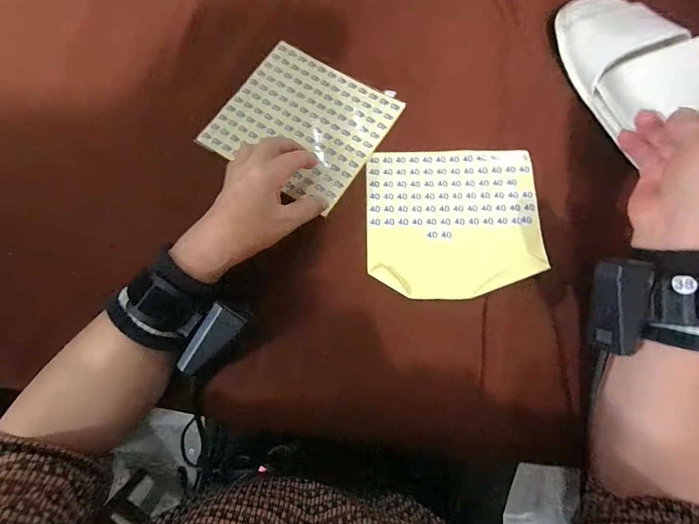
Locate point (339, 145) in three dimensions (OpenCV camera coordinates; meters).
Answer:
(-0.011, -0.124, 0.379)

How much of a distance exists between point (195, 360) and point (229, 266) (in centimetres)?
8.0

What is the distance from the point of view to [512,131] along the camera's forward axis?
395 millimetres

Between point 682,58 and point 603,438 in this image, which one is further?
point 682,58

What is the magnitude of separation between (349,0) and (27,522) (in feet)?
1.867

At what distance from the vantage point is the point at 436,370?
1.063 ft

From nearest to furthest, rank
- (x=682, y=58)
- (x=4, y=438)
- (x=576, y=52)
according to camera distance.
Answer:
1. (x=4, y=438)
2. (x=682, y=58)
3. (x=576, y=52)

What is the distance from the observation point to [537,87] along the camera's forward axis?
0.400 metres

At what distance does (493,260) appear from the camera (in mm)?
339

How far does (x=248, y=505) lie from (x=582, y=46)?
536mm

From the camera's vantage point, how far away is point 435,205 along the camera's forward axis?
36.0cm

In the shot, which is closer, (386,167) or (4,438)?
(4,438)

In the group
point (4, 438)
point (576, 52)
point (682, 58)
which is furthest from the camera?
point (576, 52)

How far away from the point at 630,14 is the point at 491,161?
8.42 inches

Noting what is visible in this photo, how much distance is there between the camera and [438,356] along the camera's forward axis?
326mm

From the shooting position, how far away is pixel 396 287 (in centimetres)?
33.3

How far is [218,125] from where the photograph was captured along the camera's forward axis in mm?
384

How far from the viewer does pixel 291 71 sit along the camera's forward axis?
40.8 centimetres

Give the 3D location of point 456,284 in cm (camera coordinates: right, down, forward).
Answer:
(10.0, 2.1, 33.4)

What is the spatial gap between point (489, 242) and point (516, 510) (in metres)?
0.451

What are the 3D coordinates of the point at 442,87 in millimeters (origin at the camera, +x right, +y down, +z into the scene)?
(108, -203, 414)

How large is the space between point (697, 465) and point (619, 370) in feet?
0.228

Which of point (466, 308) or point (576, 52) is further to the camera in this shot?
point (576, 52)
